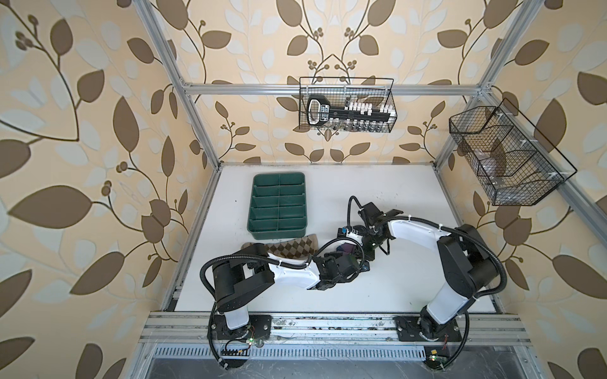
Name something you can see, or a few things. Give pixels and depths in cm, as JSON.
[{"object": "green plastic divided tray", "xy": [277, 209], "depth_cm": 97.2}, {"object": "black white tool in basket", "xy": [361, 116], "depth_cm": 84.2}, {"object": "aluminium base rail", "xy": [372, 337], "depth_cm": 74.2}]
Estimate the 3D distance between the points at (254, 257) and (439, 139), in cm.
106.2
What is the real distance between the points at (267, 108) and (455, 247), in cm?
86.3
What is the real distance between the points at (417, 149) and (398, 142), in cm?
11.8
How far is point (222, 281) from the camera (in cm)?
46.5
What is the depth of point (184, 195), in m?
0.992
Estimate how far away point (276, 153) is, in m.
1.210
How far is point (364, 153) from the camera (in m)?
1.213
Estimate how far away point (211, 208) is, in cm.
106.0
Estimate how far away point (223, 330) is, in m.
0.742
